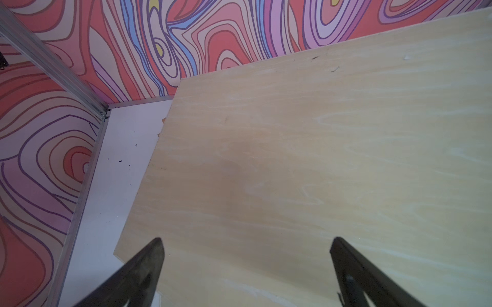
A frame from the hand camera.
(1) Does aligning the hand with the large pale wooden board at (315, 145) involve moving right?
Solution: Yes.
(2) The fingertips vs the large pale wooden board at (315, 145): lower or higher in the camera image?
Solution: Lower.
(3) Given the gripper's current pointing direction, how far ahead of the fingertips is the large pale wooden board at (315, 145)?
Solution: Approximately 10.7 centimetres.
